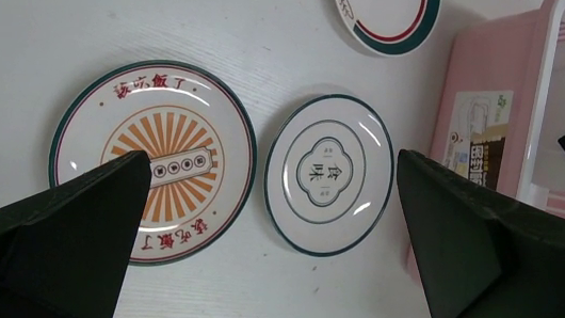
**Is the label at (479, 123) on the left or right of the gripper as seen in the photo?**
right

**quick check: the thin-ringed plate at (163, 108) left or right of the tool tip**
left

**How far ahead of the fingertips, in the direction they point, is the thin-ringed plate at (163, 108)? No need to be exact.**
16 cm

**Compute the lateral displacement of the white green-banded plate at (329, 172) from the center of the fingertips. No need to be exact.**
6 cm right

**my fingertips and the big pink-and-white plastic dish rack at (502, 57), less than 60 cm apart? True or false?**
true

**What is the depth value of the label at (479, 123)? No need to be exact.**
50 cm

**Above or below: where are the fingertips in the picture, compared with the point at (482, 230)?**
above

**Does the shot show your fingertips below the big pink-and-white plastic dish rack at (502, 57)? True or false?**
true

